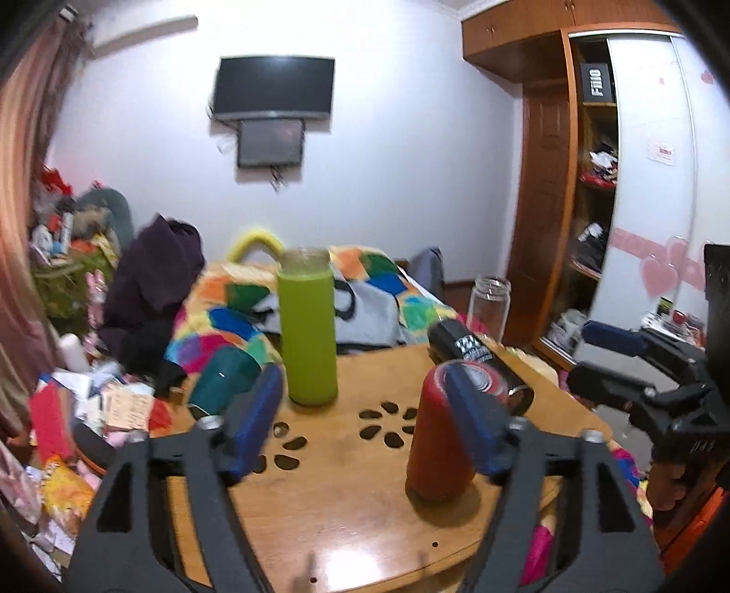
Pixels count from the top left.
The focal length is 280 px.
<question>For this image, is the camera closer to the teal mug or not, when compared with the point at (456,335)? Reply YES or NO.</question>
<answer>YES</answer>
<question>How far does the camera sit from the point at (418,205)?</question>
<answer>~2.02 m</answer>
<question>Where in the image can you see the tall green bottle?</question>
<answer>(307,328)</answer>
